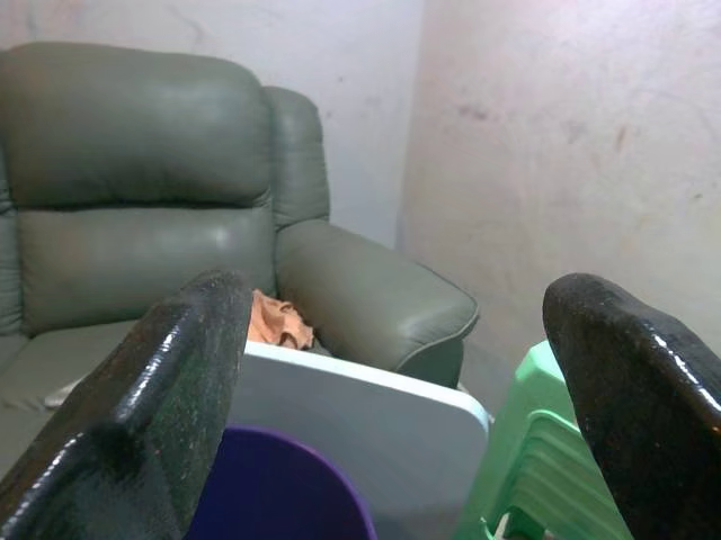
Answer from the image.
Along the camera's depth axis, how much farther is point (578, 495) than point (703, 350)?
A. 72.8 cm
B. 50.4 cm
-> B
Along the camera's depth axis, how much farther is point (513, 25) than point (582, 46)?
A. 28.7 cm
B. 15.3 cm
-> B
Along the camera's depth axis, how much farther is point (109, 270) than point (643, 459)?
A. 33.7 cm
B. 21.4 cm
C. 83.8 cm
D. 53.2 cm
-> C
camera to point (523, 262) distance pls
A. 190.7 cm
B. 104.1 cm
-> B
Could you work out the distance between point (578, 495) and point (703, 350)?
A. 61.6 cm
B. 28.8 cm
-> A
